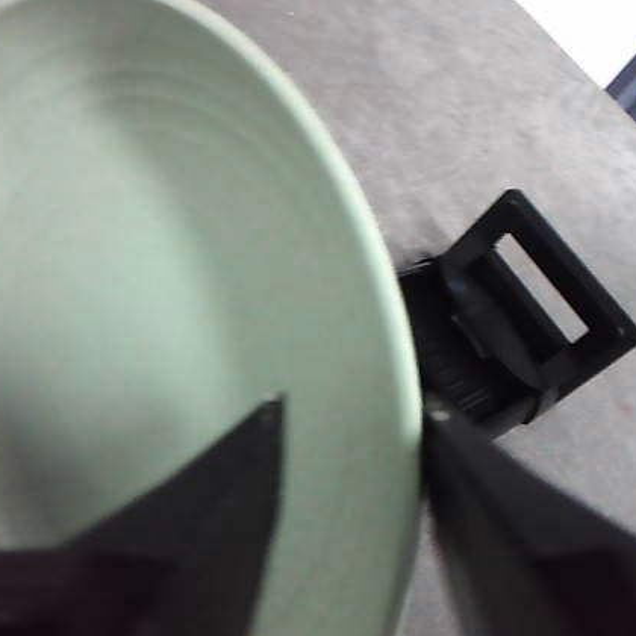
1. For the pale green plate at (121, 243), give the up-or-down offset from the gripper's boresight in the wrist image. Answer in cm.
1.2 centimetres up.
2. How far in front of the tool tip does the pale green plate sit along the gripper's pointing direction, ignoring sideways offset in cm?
7.4 centimetres.
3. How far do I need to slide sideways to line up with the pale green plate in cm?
6.7 centimetres to the left.
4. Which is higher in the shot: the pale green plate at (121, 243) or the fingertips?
The pale green plate at (121, 243).
